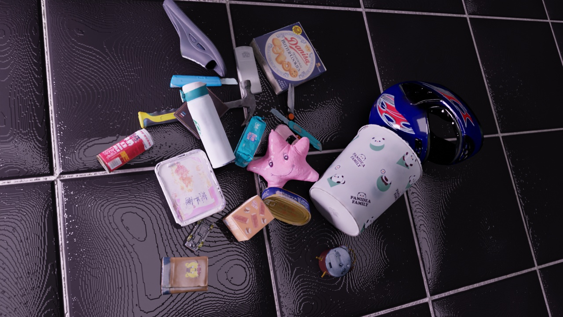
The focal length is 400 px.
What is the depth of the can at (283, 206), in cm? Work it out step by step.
Edges: (261, 196), (311, 216)
Actual size parallel to the image plane ≈ 14.8 cm
Apparent size = √((311 - 261)² + (216 - 196)²) = 54 px
Distance from the camera = focal length · actual size / apparent size = 400 · 14.8 / 54 = 109.6 cm
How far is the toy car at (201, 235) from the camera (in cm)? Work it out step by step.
Edges: (209, 220), (189, 249)
Actual size parallel to the image plane ≈ 9.1 cm
Apparent size = √((209 - 189)² + (249 - 220)²) = 35 px
Distance from the camera = focal length · actual size / apparent size = 400 · 9.1 / 35 = 104.0 cm
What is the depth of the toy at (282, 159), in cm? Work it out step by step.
Edges: (268, 141), (319, 176)
Actual size parallel to the image plane ≈ 17.2 cm
Apparent size = √((319 - 268)² + (176 - 141)²) = 62 px
Distance from the camera = focal length · actual size / apparent size = 400 · 17.2 / 62 = 111.0 cm
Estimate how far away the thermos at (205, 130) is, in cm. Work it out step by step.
Edges: (191, 82), (225, 165)
Actual size parallel to the image plane ≈ 23.1 cm
Apparent size = √((225 - 191)² + (165 - 82)²) = 90 px
Distance from the camera = focal length · actual size / apparent size = 400 · 23.1 / 90 = 102.7 cm
